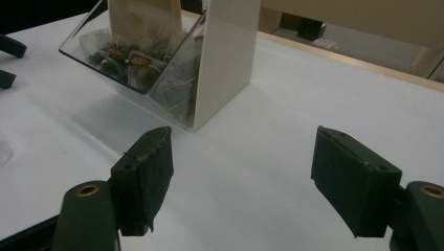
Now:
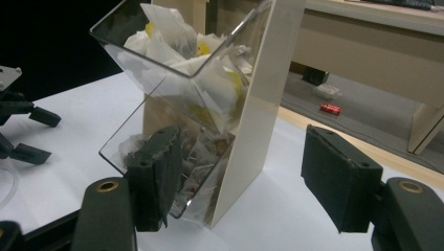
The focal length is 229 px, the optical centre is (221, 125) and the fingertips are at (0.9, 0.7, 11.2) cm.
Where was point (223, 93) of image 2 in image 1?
out of view
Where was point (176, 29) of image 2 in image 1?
out of view
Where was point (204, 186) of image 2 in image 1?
[176, 76]
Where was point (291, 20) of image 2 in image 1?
out of view
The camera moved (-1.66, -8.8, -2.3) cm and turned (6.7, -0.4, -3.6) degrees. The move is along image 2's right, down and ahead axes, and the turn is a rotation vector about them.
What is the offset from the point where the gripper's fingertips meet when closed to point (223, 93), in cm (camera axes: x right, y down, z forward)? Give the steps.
In image 1: out of view, so can't triangulate
Estimated depth ~ 18.9 cm
Right of the camera = (x - centre x) * depth / focal length = (223 - 221) * 18.9 / 229 = 0.2 cm
Down from the camera = (y - centre y) * depth / focal length = (93 - 125) * 18.9 / 229 = -2.6 cm
Offset = (right, down, depth) - fingertips = (0.2, -2.6, 18.9) - (0.9, 0.7, 11.2) = (-0.7, -3.3, 7.7) cm
If I closed now, would that point be between the fingertips? no
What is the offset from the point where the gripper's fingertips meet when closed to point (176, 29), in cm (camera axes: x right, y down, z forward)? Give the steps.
In image 1: out of view, so can't triangulate
Estimated depth ~ 18.1 cm
Right of the camera = (x - centre x) * depth / focal length = (176 - 221) * 18.1 / 229 = -3.6 cm
Down from the camera = (y - centre y) * depth / focal length = (29 - 125) * 18.1 / 229 = -7.6 cm
Offset = (right, down, depth) - fingertips = (-3.6, -7.6, 18.1) - (0.9, 0.7, 11.2) = (-4.5, -8.3, 6.9) cm
If I closed now, would that point be between the fingertips? no
